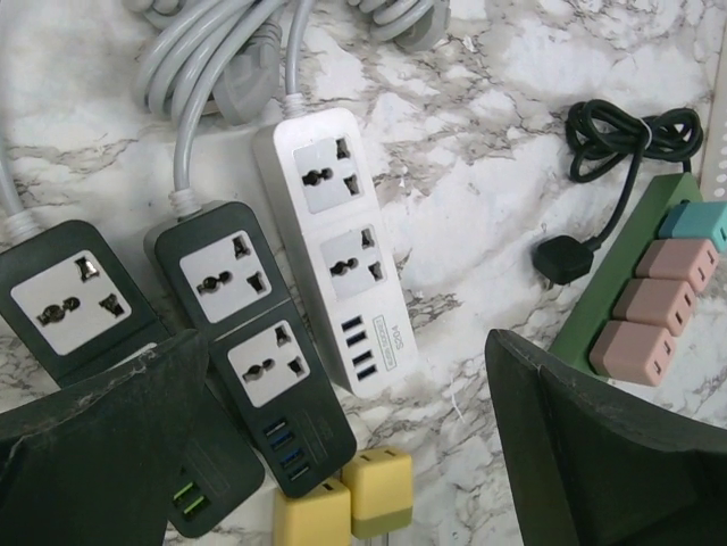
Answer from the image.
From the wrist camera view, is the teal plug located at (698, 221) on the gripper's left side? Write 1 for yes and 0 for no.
0
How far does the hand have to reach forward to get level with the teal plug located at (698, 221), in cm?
Still 20.9 cm.
